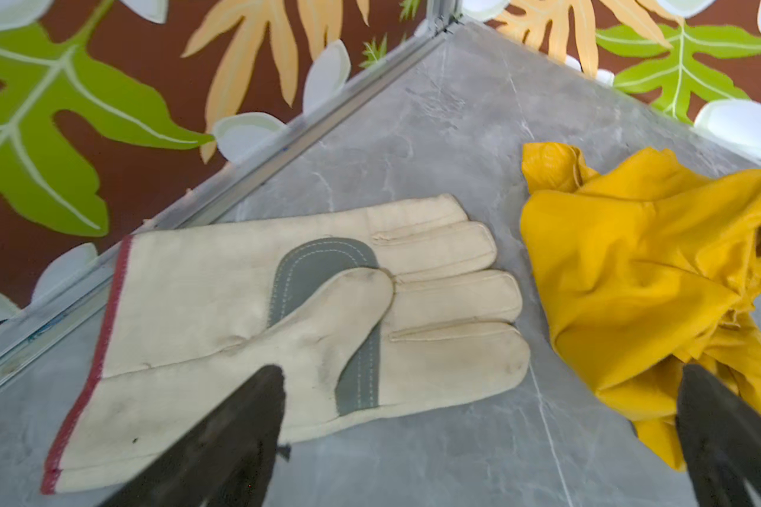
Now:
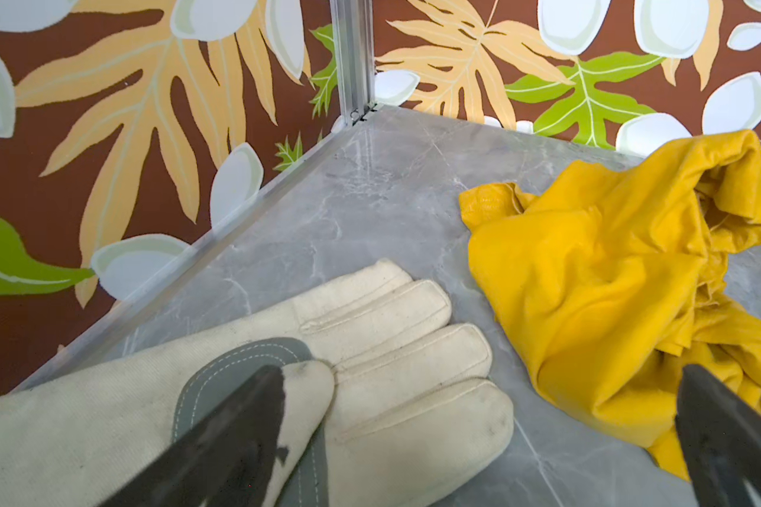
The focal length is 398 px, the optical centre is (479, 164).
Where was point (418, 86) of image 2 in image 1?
[507, 7]
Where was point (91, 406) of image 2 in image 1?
[218, 257]
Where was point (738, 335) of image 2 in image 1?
[746, 366]
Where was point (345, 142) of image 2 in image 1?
[426, 55]
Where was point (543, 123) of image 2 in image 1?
[625, 78]
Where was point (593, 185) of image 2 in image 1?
[656, 178]
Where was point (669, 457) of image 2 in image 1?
[651, 435]
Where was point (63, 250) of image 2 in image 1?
[194, 118]
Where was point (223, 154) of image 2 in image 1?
[320, 48]
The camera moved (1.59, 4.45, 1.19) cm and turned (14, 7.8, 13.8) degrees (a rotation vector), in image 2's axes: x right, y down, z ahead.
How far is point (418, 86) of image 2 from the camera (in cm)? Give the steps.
Same point in image 1: (507, 7)
Lens distortion: small, but non-square pixels can throw off triangulation
Depth by eye ≈ 56.2 cm
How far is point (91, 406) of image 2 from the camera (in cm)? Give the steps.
Same point in image 1: (218, 257)
Lens distortion: small, but non-square pixels can throw off triangulation
Depth by eye ≈ 19.8 cm
